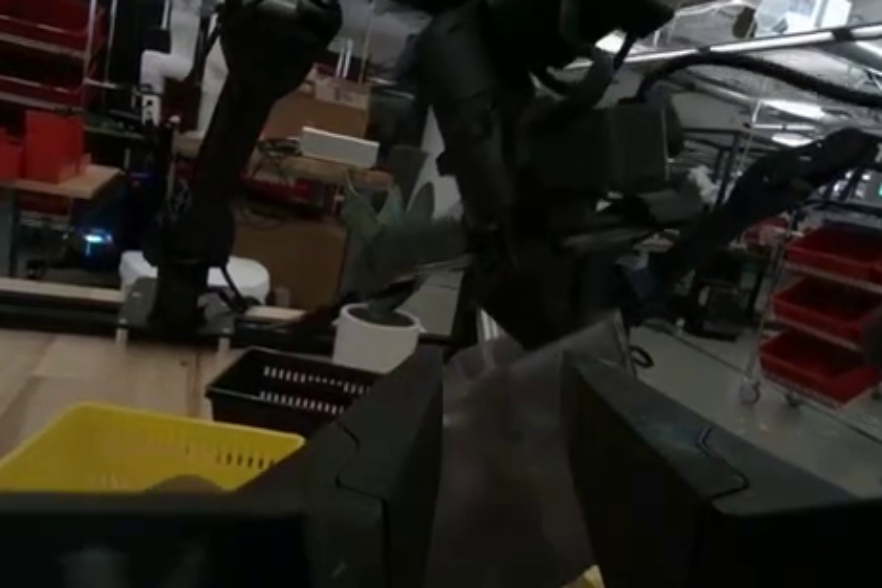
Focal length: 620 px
<question>Tell me how far the end effector's fingertips are from the basket at [109, 449].</question>
<answer>36.1 cm</answer>
